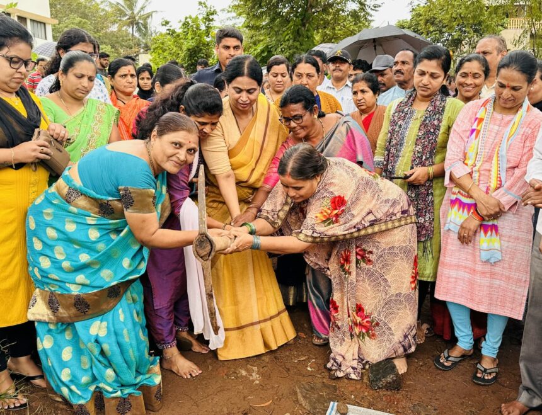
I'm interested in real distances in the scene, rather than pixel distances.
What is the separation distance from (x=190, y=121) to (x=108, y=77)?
3.63 metres

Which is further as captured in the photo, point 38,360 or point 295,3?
point 295,3

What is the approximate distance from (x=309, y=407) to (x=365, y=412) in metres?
0.36

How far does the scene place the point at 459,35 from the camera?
16297 millimetres

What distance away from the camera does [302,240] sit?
3.11m

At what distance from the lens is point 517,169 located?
3.05 m

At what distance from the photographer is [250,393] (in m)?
3.17

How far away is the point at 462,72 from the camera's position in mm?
3945

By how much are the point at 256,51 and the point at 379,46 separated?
5697 millimetres

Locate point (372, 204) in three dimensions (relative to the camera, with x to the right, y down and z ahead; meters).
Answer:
(0.71, -0.02, 3.20)

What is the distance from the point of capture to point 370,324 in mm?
3371

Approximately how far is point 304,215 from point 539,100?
2.23 meters

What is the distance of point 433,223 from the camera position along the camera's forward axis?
3570 millimetres

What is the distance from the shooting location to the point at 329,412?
9.41ft

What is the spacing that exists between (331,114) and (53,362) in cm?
264

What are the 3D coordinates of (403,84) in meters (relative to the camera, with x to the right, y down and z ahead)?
(1.53, -1.42, 5.25)

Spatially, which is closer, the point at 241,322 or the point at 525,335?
the point at 525,335

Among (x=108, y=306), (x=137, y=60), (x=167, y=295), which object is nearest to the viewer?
(x=108, y=306)

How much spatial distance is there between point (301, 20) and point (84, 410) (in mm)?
13135

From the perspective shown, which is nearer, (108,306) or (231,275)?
(108,306)

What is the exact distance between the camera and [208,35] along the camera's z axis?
42.2 feet

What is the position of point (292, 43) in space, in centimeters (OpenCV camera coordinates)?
(63, -476, 1319)

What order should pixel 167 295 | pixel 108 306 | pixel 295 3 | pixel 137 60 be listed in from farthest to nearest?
pixel 137 60 → pixel 295 3 → pixel 167 295 → pixel 108 306
